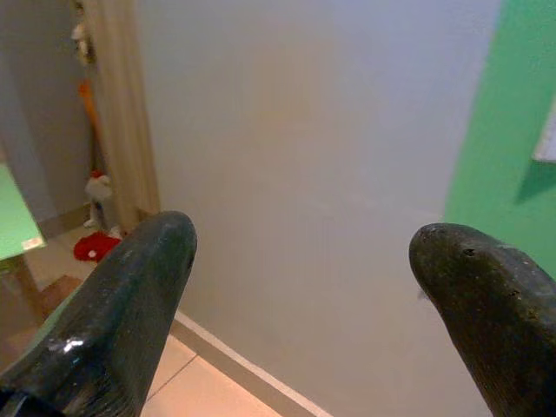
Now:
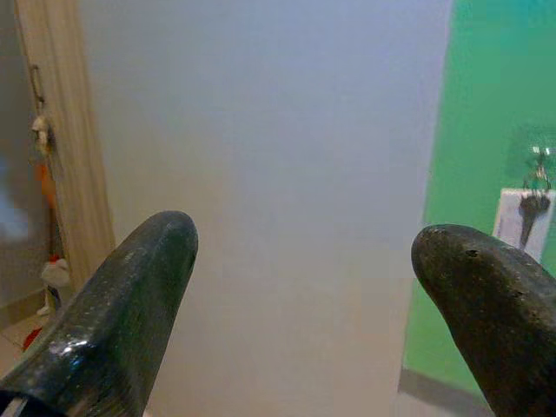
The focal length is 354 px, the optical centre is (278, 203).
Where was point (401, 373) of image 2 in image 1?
hidden
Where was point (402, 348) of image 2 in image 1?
hidden
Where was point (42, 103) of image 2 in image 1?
[81, 10]
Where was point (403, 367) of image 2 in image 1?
hidden
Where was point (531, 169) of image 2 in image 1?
out of view
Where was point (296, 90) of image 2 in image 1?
out of view
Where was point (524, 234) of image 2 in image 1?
out of view
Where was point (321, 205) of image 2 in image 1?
[360, 106]
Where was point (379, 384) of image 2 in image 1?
[400, 289]
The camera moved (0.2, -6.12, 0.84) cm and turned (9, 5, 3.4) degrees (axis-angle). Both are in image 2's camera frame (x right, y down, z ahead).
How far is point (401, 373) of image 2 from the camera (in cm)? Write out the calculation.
Same point in image 1: hidden, so can't triangulate
Depth ~ 49.0 cm
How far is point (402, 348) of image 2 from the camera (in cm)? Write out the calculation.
Same point in image 1: hidden, so can't triangulate
Depth ~ 47.9 cm
